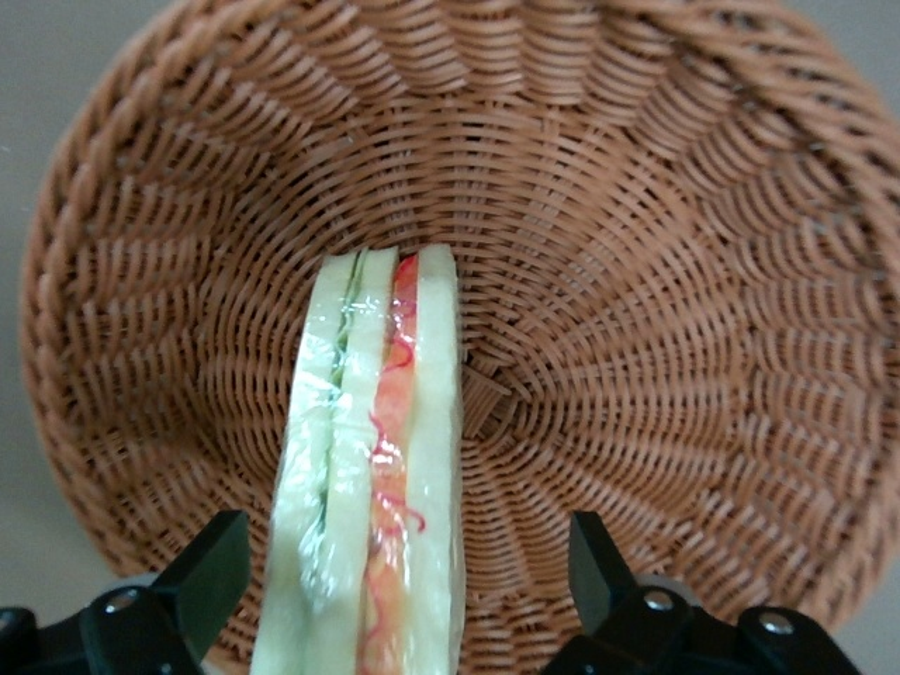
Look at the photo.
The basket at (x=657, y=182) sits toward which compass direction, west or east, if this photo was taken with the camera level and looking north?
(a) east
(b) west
(a) east
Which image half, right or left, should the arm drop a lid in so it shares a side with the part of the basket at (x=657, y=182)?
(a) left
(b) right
(b) right
